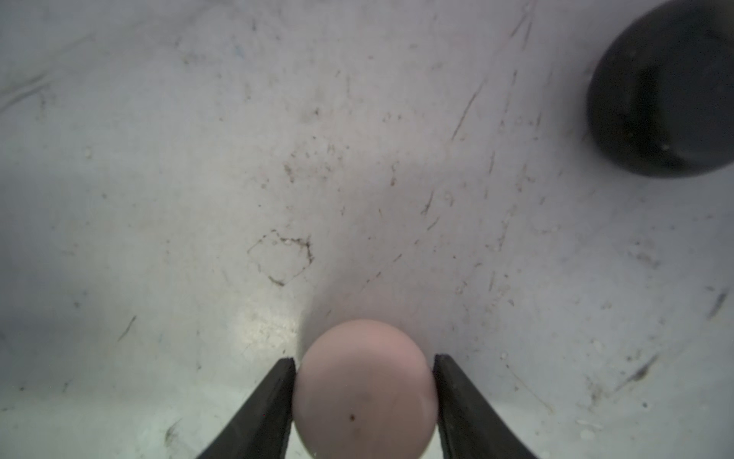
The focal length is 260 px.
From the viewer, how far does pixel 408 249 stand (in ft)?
0.32

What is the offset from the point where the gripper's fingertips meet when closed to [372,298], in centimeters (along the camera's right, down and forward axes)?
(0.3, -2.4, 0.6)

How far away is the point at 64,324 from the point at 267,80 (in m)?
0.13

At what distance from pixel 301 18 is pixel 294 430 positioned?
5.92 inches

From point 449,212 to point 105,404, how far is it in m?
0.16

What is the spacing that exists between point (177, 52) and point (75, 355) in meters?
0.12

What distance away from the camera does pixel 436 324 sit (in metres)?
0.10

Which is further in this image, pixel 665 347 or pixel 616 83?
pixel 665 347

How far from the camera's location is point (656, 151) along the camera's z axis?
0.08 meters

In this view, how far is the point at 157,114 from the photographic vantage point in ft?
0.31

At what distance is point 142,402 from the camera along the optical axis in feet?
0.36

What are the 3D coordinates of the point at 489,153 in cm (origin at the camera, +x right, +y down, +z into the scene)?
(4.6, -2.4, 9.3)

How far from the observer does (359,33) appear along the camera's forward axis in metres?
0.09

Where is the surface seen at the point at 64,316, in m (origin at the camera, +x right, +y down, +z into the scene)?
(-0.124, 0.036, 0.107)

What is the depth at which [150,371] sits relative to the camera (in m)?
0.11

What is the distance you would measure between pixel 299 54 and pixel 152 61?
5.5 centimetres

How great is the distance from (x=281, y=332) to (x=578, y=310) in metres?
0.12

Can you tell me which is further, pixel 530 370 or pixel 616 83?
pixel 530 370

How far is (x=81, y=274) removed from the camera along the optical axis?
0.10 meters

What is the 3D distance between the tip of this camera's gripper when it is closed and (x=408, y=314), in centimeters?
2.6

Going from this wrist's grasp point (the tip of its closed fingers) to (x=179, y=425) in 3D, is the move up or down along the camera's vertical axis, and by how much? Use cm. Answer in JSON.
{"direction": "down", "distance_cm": 3.1}

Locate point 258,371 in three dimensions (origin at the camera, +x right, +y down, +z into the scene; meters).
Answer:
(-0.043, 0.057, 0.107)

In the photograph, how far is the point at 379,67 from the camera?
3.60 inches

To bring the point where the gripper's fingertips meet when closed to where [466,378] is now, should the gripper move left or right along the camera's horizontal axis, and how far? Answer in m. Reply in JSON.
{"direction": "right", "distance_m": 0.032}

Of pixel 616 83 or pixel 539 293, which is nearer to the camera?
pixel 616 83
